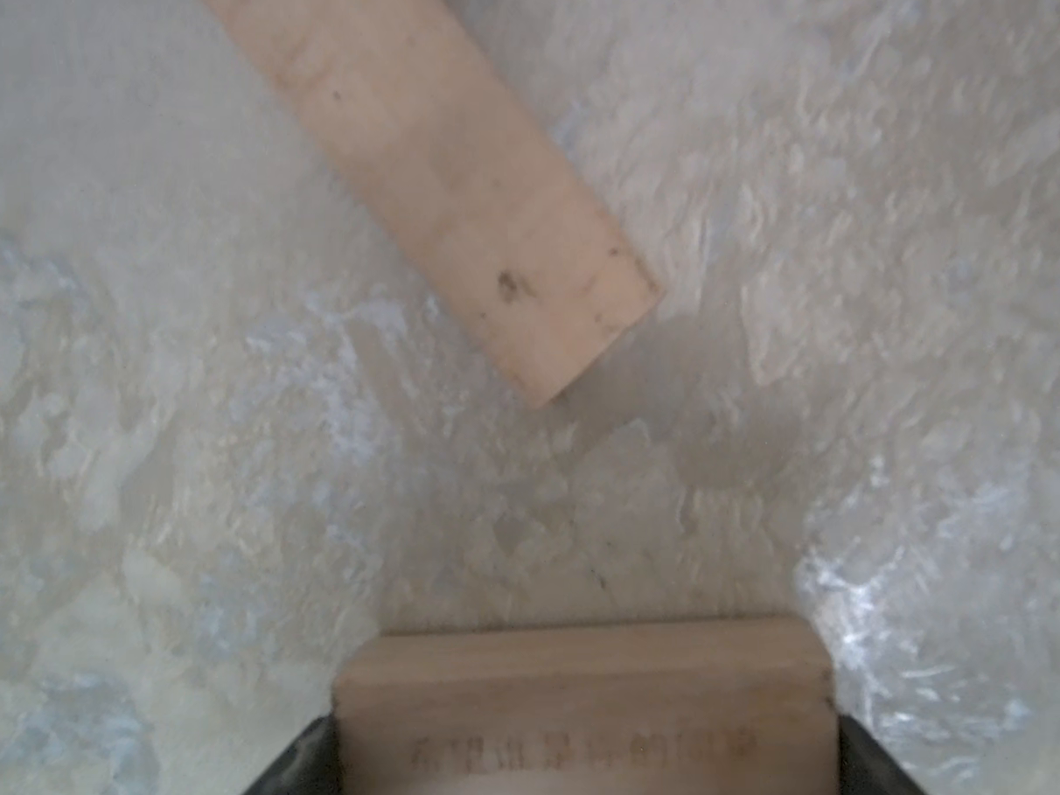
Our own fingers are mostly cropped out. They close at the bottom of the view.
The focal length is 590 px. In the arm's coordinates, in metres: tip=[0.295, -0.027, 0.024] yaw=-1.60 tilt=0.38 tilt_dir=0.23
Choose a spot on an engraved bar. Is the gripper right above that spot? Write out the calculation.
Engraved bar: at (570, 679)
Spot straight below the gripper: (575, 761)
Error right in the picture ≈ 0.000 m
Error up in the picture ≈ 0.017 m
Picture right, in the arm's axes = (cos(yaw), sin(yaw)) = (cos(-1.60), sin(-1.60)) = (-0.029, -1.000)
Picture up, in the arm's axes = (-sin(yaw), cos(yaw)) = (1.000, -0.029)
Move = error right · picture right + error up · picture up = 0.000 · (-0.029, -1.000) + 0.017 · (1.000, -0.029) = (0.017, 0.000) m
Target = tip + move = (0.295, -0.027) + (0.017, 0.000) = (0.312, -0.027) m
Length of the move = √(0.017² + 0.000²) = 0.017 m
Lined up (within 0.02 m)? 0.017 < 0.02, so yes
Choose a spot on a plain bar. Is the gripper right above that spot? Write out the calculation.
Plain bar: at (414, 152)
Spot straight below the gripper: (575, 761)
Error right in the picture ≈ -0.021 m
Error up in the picture ≈ 0.086 m
Picture right, in the arm's axes = (cos(yaw), sin(yaw)) = (cos(-1.60), sin(-1.60)) = (-0.029, -1.000)
Picture up, in the arm's axes = (-sin(yaw), cos(yaw)) = (1.000, -0.029)
Move = error right · picture right + error up · picture up = -0.021 · (-0.029, -1.000) + 0.086 · (1.000, -0.029) = (0.087, 0.019) m
Target = tip + move = (0.295, -0.027) + (0.087, 0.019) = (0.382, -0.008) m
Length of the move = √(0.087² + 0.019²) = 0.089 m
Lined up (within 0.02 m)? 0.089 ≥ 0.02, so no
